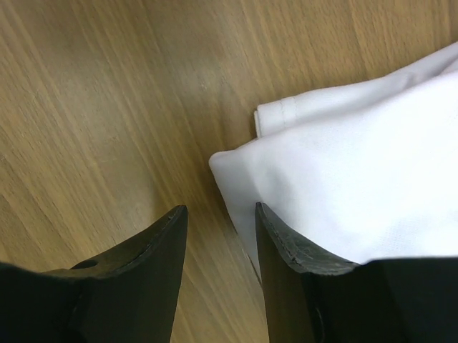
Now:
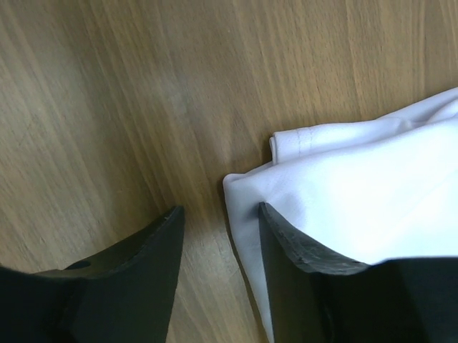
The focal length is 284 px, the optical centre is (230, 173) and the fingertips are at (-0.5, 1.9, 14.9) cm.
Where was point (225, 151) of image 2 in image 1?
[215, 128]
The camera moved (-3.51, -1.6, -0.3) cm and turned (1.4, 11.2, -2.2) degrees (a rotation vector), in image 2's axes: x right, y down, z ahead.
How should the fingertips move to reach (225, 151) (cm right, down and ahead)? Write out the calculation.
Same point in image 1: (215, 128)
Lens distortion: small
With the camera's turn undone = (215, 128) rotated by (-1.4, -11.2, 2.2) degrees = (160, 132)
Disparity in x = 160 − 225 = -65 px
Pixels from centre = 160 − 230 = -70 px
Depth = (focal length × move right − pixels from centre × move ahead) / disparity = (284 × (-3.51) − (-70) × (-0.3)) / (-65) = (-996.84 − 21) / (-65) = -1017.84 / (-65) = 15.7 cm
Right of the camera = (x − centre x) × depth / focal length = (225 − 230) × 15.7 / 284 = -0.3 cm
Down from the camera = (y − centre y) × depth / focal length = (151 − 173) × 15.7 / 284 = -1.2 cm
From the fingertips = (right, down, depth) − fingertips = (-0.3, -1.2, 15.7) − (-0.5, 1.9, 14.9) = (0.2, -3.1, 0.8) cm
If I closed now, would that point be between the fingertips? no
